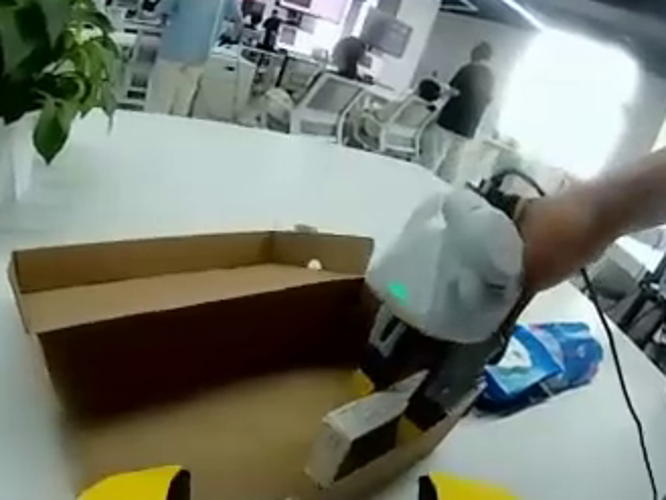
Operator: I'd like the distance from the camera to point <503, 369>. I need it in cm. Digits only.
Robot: 43.4
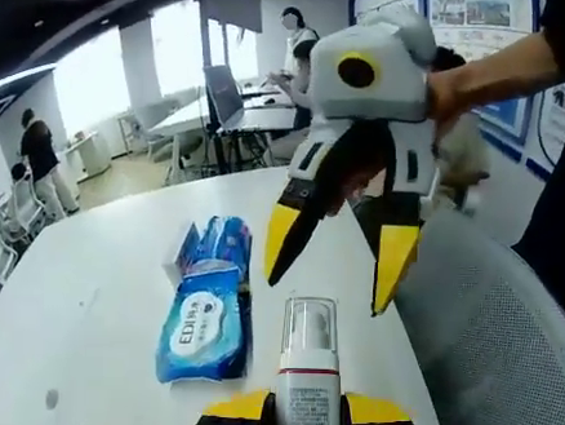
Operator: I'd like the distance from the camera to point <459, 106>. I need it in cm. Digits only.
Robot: 19.4
